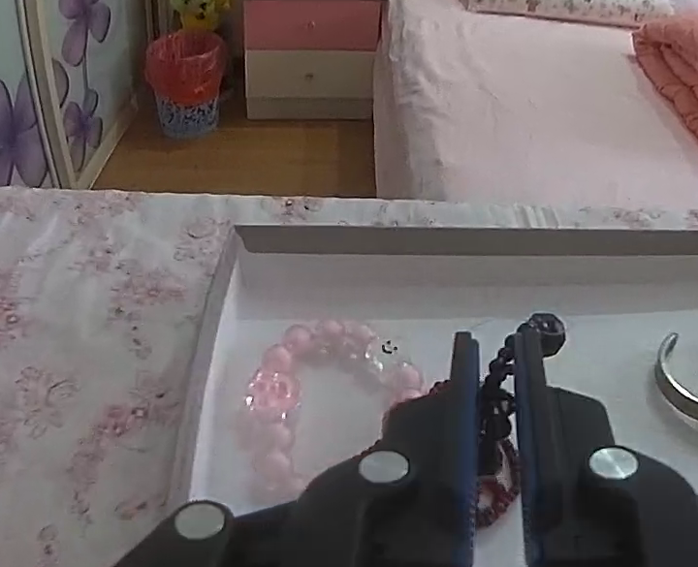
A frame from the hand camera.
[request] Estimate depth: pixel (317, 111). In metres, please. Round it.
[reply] 1.91 m from the camera.
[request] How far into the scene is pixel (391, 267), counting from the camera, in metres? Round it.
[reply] It's roughly 0.27 m from the lens.
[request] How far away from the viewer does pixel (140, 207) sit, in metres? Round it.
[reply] Depth: 0.34 m.
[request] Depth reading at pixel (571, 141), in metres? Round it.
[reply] 1.02 m from the camera.
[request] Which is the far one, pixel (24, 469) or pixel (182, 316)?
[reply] That would be pixel (182, 316).
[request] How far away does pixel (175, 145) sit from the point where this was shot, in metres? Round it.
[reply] That's 1.82 m.
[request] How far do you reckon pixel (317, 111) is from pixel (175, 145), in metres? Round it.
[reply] Around 0.48 m, point to point.
